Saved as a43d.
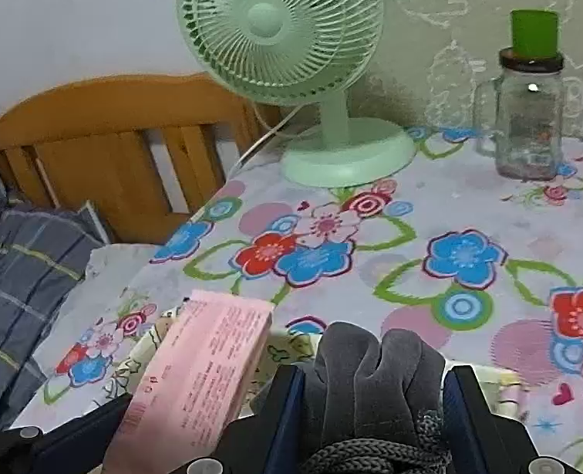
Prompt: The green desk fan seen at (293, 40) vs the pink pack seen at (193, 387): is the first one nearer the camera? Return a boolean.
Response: False

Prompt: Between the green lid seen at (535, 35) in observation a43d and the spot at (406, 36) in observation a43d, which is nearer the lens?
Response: The green lid seen at (535, 35) in observation a43d.

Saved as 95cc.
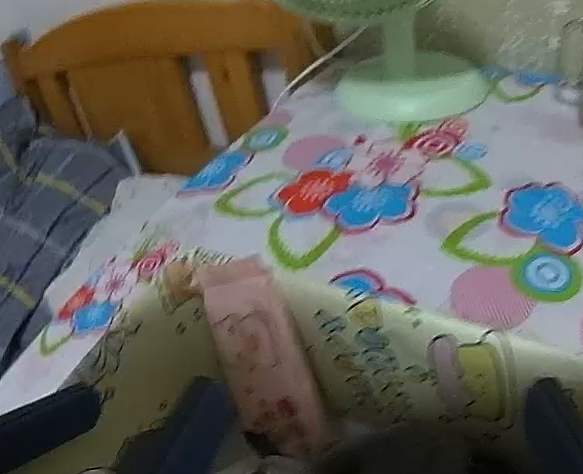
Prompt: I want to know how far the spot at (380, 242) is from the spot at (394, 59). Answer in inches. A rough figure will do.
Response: 10 inches.

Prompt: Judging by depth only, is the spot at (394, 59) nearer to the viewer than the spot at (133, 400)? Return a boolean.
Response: False

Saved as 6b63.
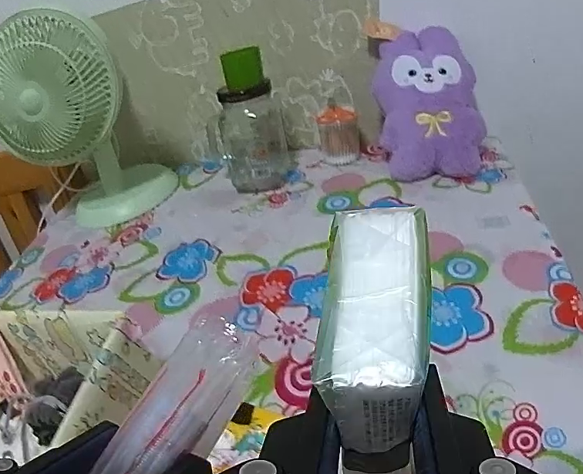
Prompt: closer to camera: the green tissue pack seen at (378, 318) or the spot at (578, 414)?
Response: The green tissue pack seen at (378, 318).

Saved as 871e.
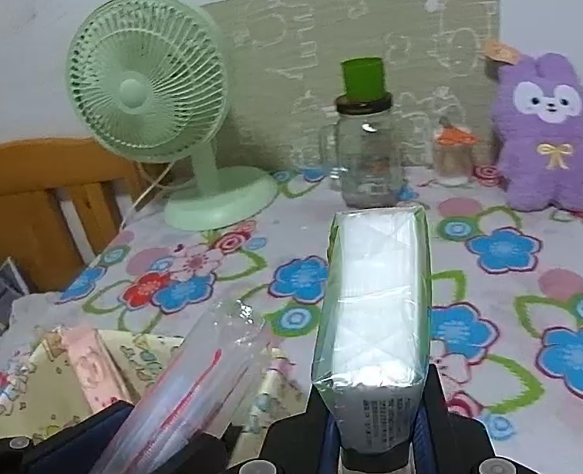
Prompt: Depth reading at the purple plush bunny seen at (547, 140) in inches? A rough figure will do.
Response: 20 inches.

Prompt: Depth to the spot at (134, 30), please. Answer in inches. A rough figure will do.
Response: 19 inches.

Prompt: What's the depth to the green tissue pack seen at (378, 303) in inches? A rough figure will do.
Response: 4 inches.

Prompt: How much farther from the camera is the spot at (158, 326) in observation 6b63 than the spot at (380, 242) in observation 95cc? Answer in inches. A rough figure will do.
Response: 4 inches.

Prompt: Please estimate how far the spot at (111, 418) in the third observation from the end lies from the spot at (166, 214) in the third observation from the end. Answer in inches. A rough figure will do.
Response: 11 inches.

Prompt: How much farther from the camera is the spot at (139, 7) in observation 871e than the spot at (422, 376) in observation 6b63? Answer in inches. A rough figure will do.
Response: 15 inches.

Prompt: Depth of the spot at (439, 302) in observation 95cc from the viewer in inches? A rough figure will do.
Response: 11 inches.

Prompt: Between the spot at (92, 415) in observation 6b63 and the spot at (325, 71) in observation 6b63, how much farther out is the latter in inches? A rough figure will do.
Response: 18 inches.

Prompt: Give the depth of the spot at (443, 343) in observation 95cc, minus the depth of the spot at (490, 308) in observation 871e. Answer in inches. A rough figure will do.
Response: -10 inches.

